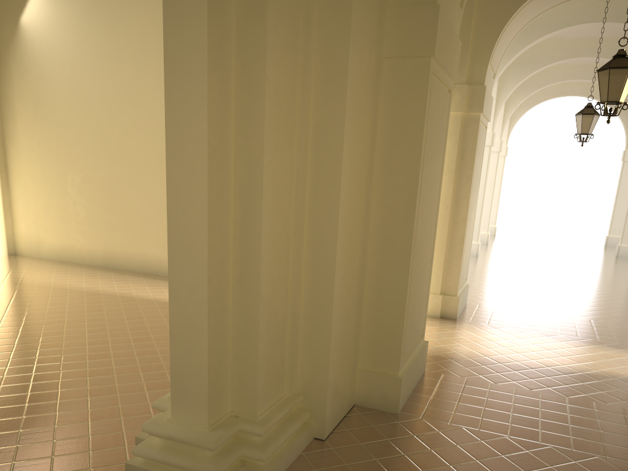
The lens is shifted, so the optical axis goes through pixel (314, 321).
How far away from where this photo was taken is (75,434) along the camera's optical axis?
5052mm

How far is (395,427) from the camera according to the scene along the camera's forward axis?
554cm

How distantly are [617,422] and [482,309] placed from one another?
503cm

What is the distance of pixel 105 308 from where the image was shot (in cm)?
933

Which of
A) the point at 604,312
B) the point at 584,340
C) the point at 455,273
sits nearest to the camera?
the point at 584,340

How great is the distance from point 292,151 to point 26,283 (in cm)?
866

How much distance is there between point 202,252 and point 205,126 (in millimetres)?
864

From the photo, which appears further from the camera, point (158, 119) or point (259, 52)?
point (158, 119)

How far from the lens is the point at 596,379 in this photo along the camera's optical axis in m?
7.22

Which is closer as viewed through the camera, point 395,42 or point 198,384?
point 198,384

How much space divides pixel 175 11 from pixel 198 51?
30 cm

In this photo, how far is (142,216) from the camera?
1210 centimetres

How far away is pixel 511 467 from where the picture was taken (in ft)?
16.1

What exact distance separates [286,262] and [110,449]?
231 cm

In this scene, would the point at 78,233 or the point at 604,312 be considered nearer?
the point at 604,312

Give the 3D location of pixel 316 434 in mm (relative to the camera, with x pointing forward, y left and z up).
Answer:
(5205, -27, -1098)

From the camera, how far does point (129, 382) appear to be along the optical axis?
20.6 feet

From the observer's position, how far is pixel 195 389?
4.22 metres

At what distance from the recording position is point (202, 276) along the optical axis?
395 centimetres

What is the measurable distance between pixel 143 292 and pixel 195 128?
7.41 metres

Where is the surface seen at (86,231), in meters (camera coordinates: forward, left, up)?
(12.81, 5.42, 2.14)

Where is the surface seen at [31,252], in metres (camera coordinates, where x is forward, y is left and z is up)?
(13.66, 7.18, 1.73)

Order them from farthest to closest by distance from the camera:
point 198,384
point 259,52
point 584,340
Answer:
1. point 584,340
2. point 198,384
3. point 259,52
